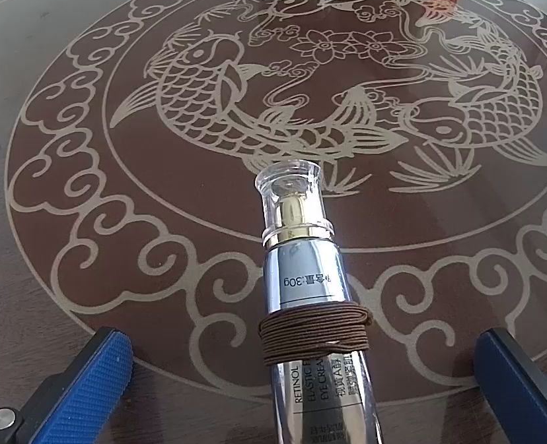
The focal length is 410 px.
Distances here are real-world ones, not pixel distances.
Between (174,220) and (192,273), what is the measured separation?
0.02 metres

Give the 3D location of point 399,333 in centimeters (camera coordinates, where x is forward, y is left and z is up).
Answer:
(11.2, -3.6, -3.3)

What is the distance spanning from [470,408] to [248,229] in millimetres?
90

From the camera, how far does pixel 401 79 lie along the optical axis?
17.9cm

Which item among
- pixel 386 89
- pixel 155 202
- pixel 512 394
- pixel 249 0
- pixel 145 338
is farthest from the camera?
pixel 249 0

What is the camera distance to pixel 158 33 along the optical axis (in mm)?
217

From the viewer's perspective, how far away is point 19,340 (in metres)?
0.12

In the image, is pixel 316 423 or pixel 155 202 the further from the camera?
pixel 155 202

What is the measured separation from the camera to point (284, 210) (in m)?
0.11

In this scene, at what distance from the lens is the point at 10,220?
14.6 cm

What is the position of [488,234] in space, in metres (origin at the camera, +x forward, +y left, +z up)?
(0.128, -0.075, -0.005)

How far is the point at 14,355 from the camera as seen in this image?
0.11 metres

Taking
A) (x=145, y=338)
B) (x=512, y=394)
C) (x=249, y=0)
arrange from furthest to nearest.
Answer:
1. (x=249, y=0)
2. (x=145, y=338)
3. (x=512, y=394)

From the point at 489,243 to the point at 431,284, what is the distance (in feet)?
0.09

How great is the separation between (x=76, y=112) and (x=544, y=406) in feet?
0.70

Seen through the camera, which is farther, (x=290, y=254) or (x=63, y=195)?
(x=63, y=195)

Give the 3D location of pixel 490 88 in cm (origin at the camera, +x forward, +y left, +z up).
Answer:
(17.4, -10.7, 6.7)

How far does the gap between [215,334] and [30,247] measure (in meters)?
0.08

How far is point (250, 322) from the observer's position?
0.12 metres

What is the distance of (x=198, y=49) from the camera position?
20.2 centimetres

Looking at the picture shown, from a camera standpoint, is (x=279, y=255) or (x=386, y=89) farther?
(x=386, y=89)

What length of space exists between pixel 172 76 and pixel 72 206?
8.3 cm

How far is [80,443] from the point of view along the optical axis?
7.8 cm
